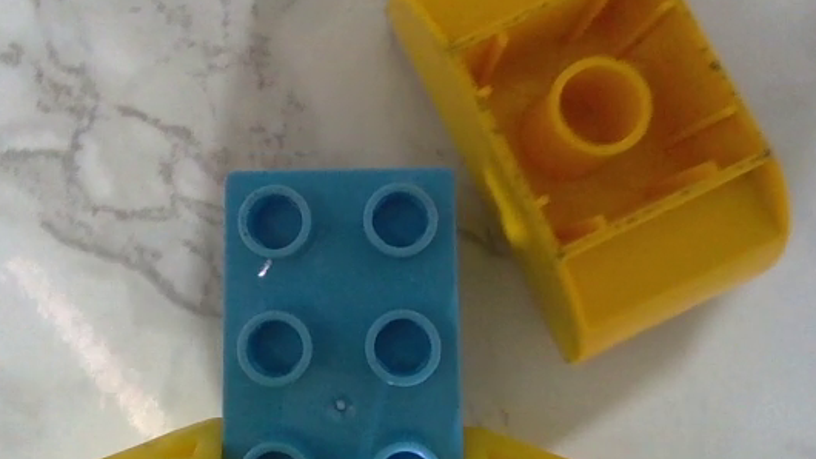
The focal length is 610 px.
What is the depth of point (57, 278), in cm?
10.2
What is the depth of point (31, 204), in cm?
10.4
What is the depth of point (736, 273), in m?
0.080
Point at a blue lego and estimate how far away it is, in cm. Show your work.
Position in the image: (345, 435)
Edges: (225, 379), (458, 379)
Apparent size = 458 - 225 = 233 px
Real size ≈ 2.9 cm
Depth = focal length * real size / apparent size = 610 * 2.9 / 233 = 7.6 cm
